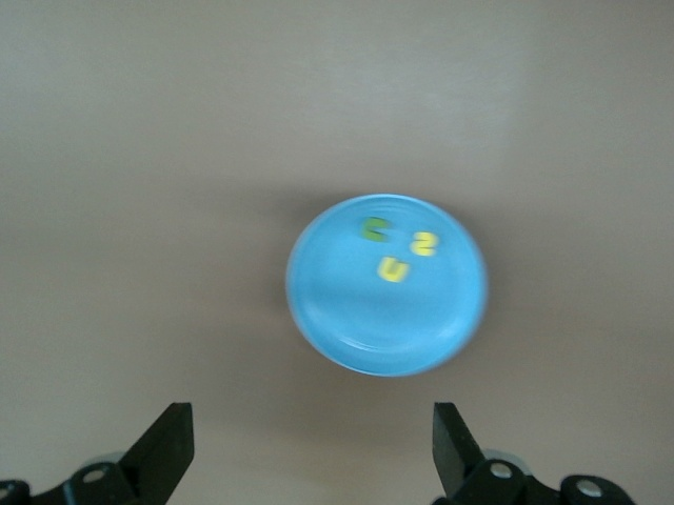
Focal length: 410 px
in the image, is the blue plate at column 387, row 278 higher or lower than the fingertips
Higher.
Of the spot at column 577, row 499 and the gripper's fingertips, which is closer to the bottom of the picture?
The spot at column 577, row 499.
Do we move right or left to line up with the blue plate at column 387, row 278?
Right.
